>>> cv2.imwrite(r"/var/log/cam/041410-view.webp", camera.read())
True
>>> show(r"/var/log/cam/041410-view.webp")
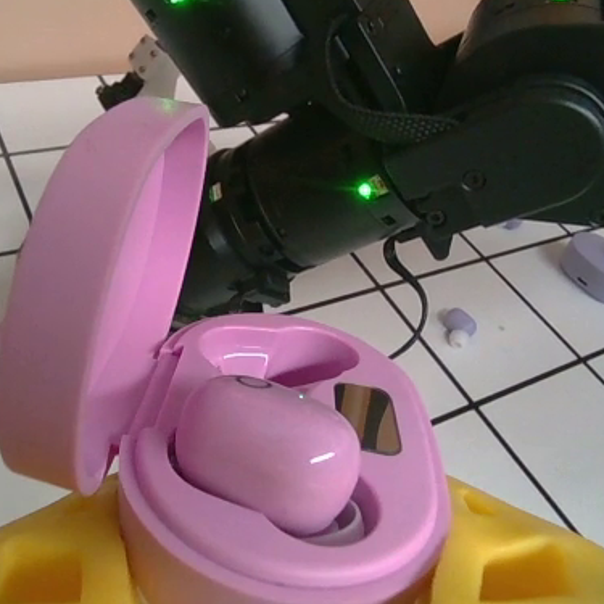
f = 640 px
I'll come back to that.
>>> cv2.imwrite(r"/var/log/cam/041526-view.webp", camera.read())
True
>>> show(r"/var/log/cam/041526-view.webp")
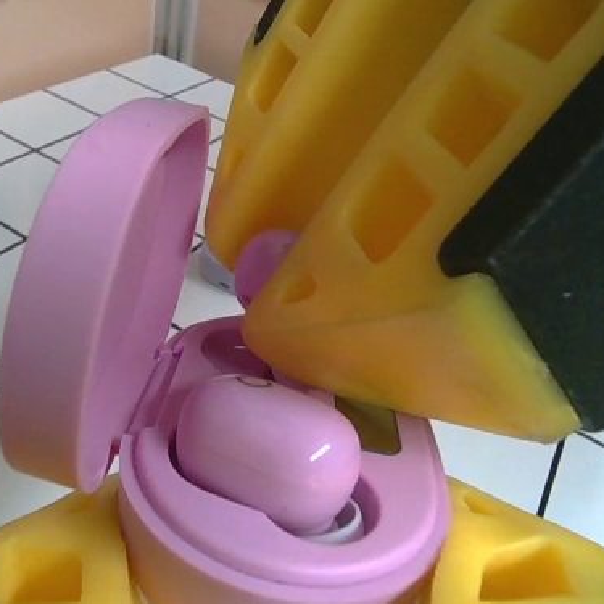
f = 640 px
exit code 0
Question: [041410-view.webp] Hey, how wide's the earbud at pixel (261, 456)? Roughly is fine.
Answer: About 14 mm.

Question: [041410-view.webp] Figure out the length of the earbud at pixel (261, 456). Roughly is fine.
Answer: About 20 mm.

